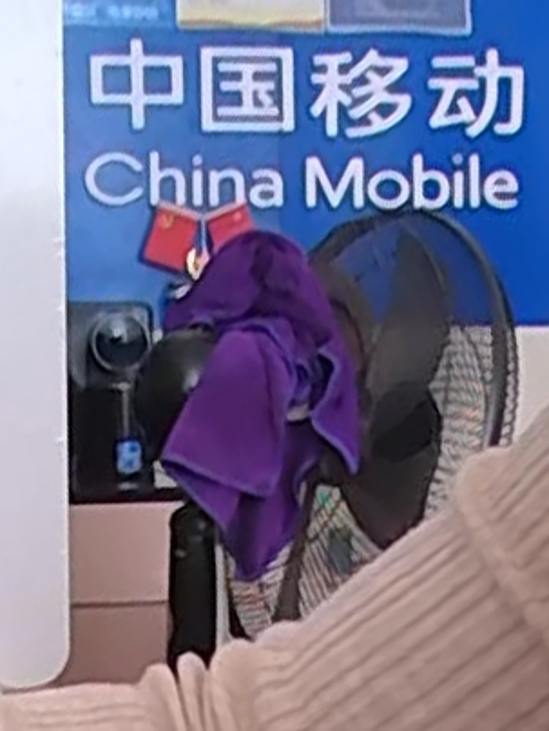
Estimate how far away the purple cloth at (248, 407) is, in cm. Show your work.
Endpoints: (253, 230), (251, 582)
Real size ≈ 31.2 cm
Size in the image = √((253 - 251)² + (582 - 230)²) = 352 px
Focal length ≈ 1230 px
Distance = focal length · real size / size in the image = 1230 · 31.2 / 352 = 109.0 cm
